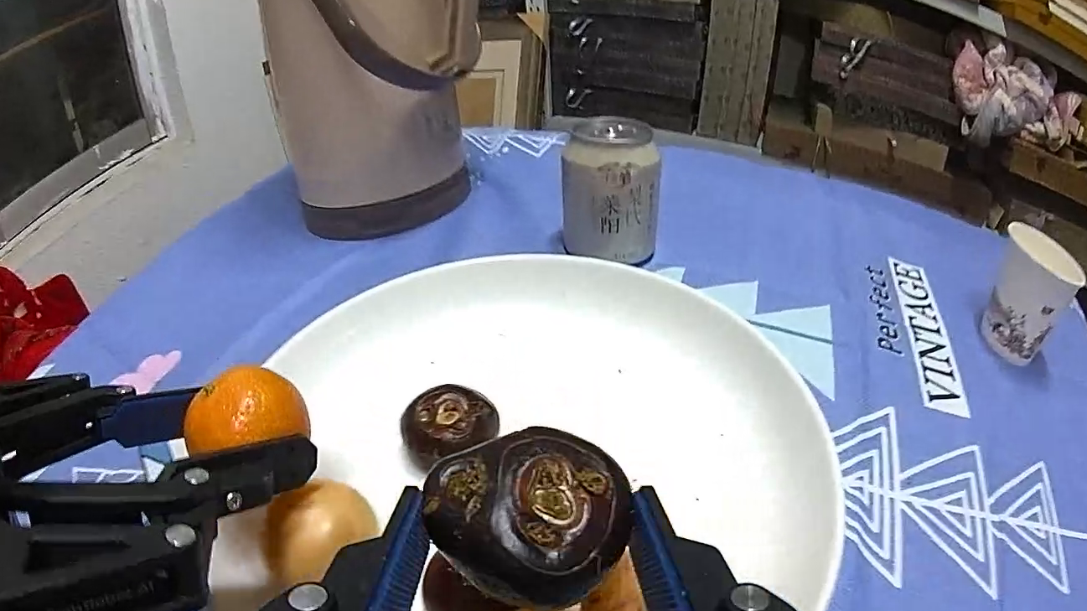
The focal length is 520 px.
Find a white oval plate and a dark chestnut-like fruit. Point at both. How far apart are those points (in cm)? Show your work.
White oval plate: pixel (620, 355), depth: about 25.6 cm
Dark chestnut-like fruit: pixel (527, 510), depth: about 10.5 cm
Gap in the image plane: about 6.0 cm
Depth gap = 25.6 - 10.5 = 15.1 cm
Straight-line distance = sqrt(gap in the image plane^2 + depth gap^2) = sqrt(6.0^2 + 15.1^2) = 16.2 cm
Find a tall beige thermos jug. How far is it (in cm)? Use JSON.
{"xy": [369, 27], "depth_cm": 28.4}
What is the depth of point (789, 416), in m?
0.195
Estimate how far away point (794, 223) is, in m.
0.374
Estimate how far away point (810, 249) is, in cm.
34.6
